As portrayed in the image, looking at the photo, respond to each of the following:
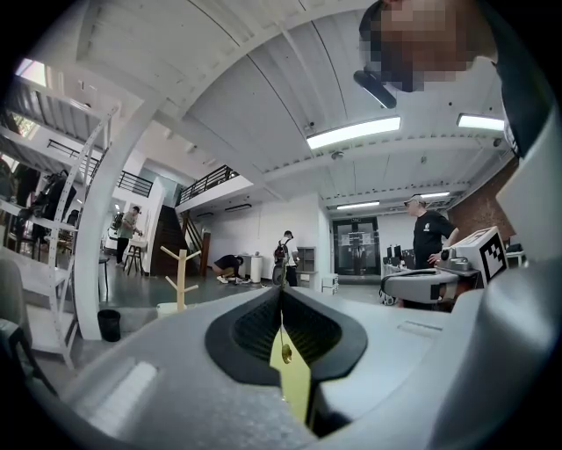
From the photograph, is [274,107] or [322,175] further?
[322,175]

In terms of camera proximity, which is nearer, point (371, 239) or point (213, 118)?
point (213, 118)

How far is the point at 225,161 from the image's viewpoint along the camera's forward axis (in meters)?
2.038

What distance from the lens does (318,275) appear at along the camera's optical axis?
2939 mm

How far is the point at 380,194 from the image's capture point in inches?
127.34

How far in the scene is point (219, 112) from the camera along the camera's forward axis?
136.4 cm

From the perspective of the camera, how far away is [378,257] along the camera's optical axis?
439.9cm

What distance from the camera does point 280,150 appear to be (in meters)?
2.130

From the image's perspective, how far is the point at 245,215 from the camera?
4.253 meters

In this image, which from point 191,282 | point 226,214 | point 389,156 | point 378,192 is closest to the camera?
point 389,156

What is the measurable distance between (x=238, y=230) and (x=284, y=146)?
9.974ft

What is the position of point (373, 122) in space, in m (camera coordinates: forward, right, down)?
(1.063, 1.017, -1.120)

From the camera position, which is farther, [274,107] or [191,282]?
[191,282]

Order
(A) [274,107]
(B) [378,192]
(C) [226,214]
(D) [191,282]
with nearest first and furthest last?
(A) [274,107]
(D) [191,282]
(B) [378,192]
(C) [226,214]

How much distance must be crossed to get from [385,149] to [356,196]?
78.53 inches

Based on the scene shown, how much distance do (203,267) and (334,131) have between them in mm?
4075

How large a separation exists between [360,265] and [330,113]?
16.734 ft

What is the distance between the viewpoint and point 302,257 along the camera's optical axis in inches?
124.50

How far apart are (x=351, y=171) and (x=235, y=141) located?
2364mm

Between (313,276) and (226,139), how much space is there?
3.228 m

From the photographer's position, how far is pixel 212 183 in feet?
13.971

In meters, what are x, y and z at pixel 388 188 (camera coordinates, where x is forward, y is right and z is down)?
(2.965, 2.928, -0.980)

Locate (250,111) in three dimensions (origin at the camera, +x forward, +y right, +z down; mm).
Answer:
(1402, -396, -1485)
